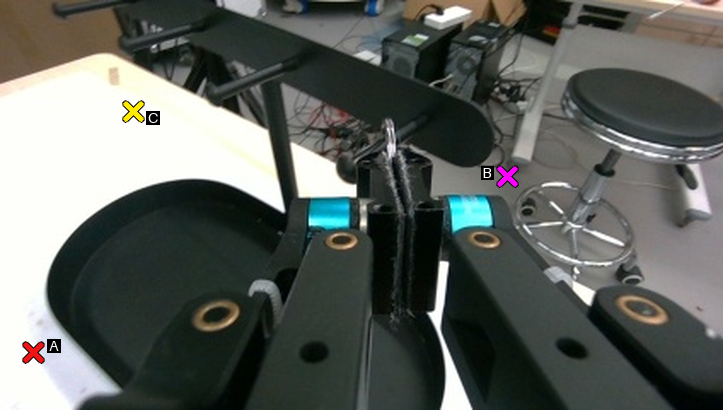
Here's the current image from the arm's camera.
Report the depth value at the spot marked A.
around 247mm

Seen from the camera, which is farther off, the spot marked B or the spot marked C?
the spot marked B

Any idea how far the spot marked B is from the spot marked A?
around 1370mm

